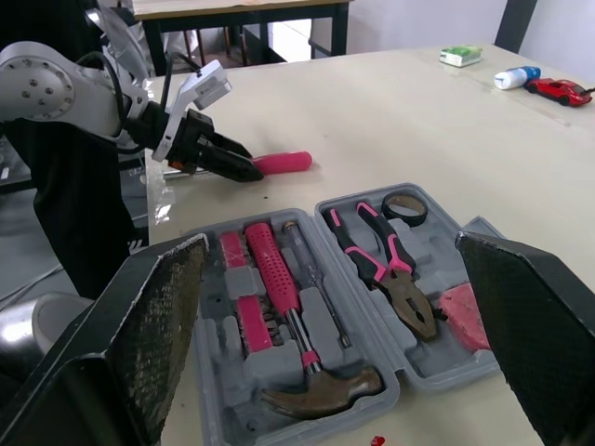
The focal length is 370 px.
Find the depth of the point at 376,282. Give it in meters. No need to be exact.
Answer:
0.29
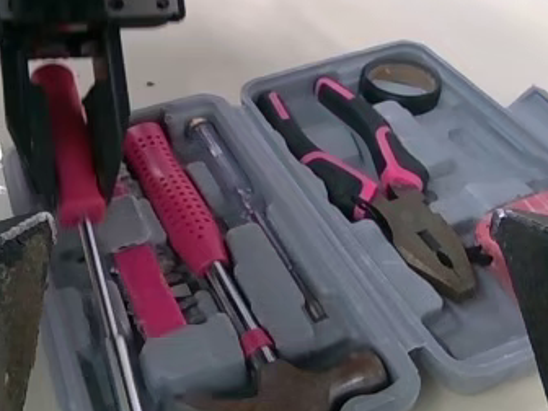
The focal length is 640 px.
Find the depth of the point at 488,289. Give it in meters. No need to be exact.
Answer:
0.27
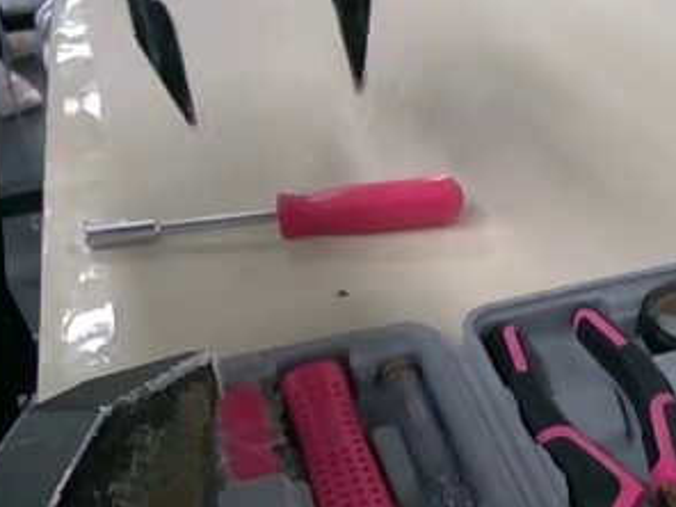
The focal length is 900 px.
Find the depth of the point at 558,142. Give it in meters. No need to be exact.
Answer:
0.49
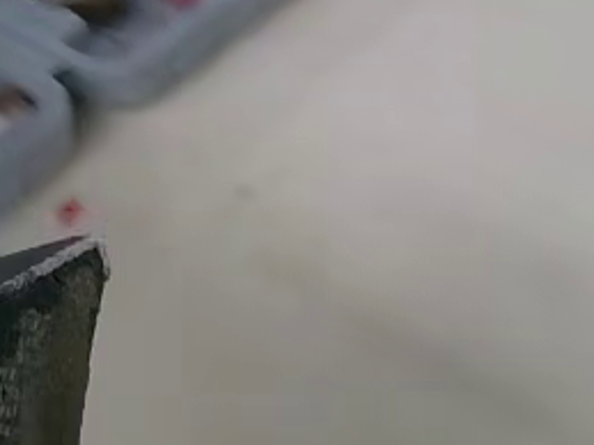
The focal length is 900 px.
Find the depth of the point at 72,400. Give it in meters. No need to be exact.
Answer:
0.09
